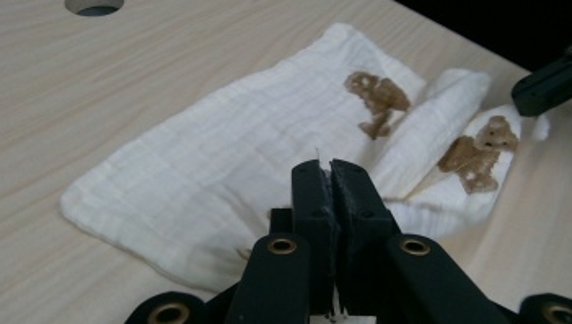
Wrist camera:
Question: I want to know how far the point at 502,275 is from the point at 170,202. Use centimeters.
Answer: 20.7 cm

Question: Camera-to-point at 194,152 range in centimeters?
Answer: 24.0 cm

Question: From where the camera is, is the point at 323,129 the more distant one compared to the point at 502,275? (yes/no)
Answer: Yes

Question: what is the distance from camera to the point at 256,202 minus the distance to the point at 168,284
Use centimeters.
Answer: 3.5 cm

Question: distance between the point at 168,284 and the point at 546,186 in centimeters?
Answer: 27.1 cm

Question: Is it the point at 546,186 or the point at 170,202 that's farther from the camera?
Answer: The point at 546,186

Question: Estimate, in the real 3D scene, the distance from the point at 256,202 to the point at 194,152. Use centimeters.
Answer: 5.7 cm

